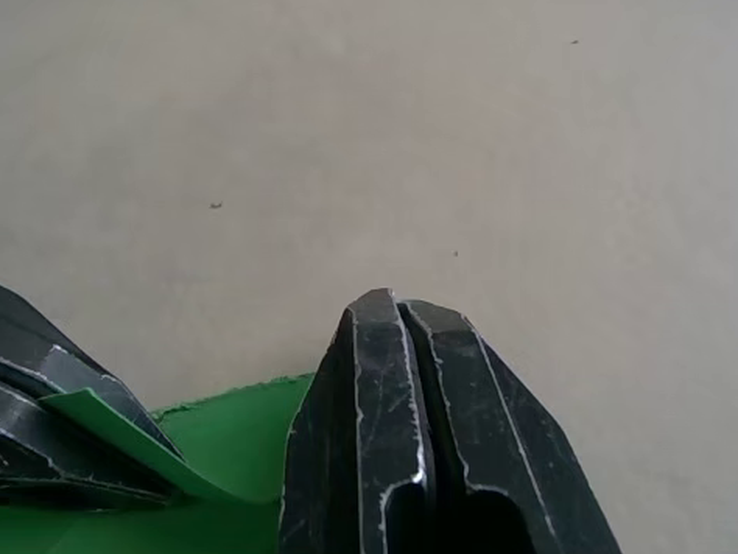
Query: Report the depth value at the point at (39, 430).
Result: 3.7 in
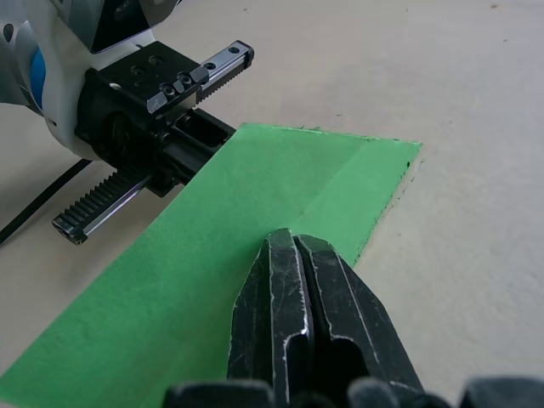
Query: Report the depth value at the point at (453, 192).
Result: 5.1 in
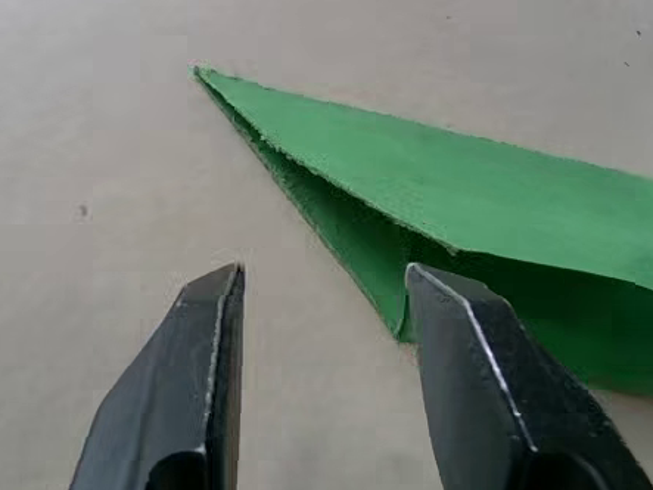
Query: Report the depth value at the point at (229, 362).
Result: 2.7 in
